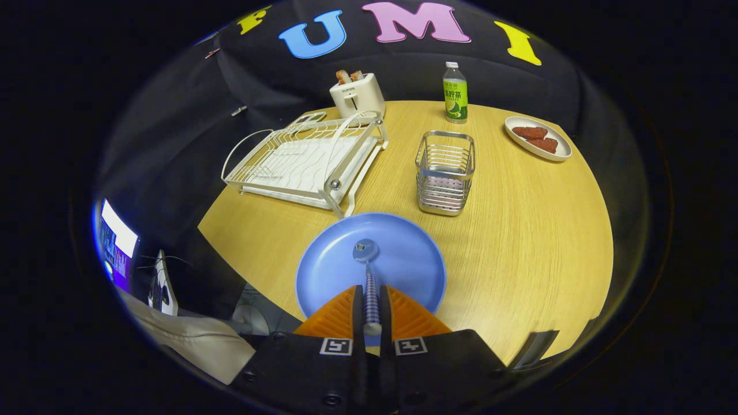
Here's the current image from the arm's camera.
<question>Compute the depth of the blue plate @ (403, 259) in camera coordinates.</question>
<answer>9 inches</answer>
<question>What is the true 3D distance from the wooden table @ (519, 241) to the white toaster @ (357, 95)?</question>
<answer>20 inches</answer>
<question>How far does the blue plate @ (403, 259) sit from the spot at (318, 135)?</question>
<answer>19 inches</answer>
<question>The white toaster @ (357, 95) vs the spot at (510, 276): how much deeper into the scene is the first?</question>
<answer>8 inches</answer>
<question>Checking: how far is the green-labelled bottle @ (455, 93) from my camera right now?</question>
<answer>13 inches</answer>
